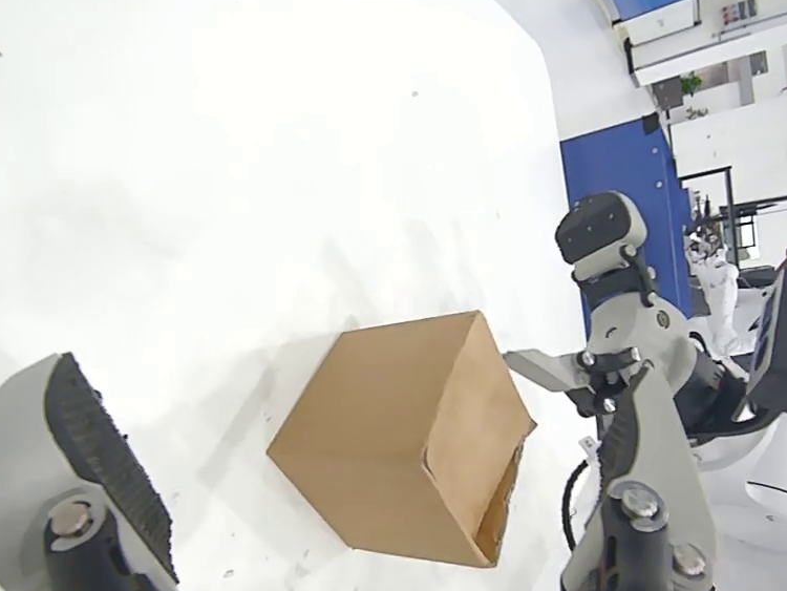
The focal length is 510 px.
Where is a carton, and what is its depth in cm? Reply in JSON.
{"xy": [399, 443], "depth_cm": 18.7}
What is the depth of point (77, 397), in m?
0.091
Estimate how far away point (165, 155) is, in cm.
18.6
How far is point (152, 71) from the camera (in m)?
0.183
